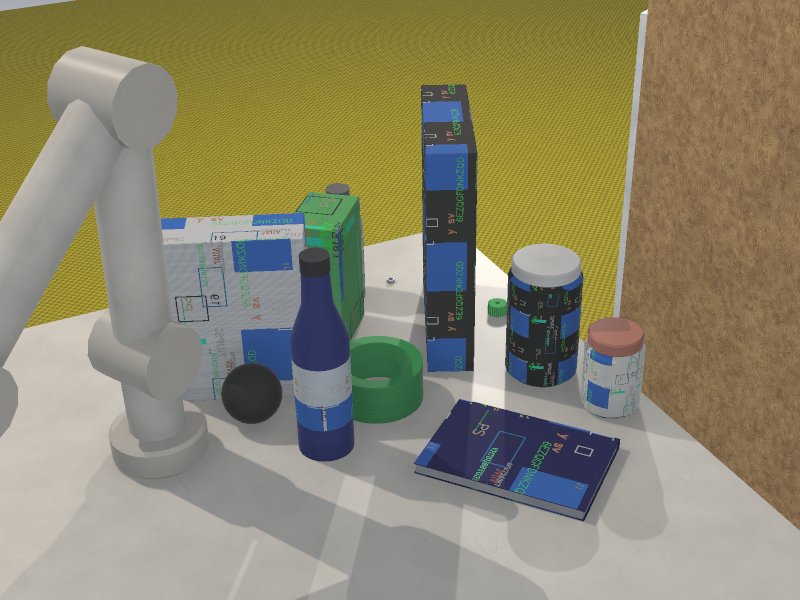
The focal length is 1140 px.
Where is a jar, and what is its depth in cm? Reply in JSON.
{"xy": [543, 315], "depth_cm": 124.8}
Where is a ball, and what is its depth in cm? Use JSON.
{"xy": [251, 393], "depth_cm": 121.5}
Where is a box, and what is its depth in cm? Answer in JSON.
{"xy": [236, 292], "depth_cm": 122.4}
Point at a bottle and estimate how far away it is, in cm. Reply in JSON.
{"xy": [321, 365], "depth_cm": 113.5}
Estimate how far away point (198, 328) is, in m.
1.25
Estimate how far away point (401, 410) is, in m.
1.25
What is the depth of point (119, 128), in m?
0.98
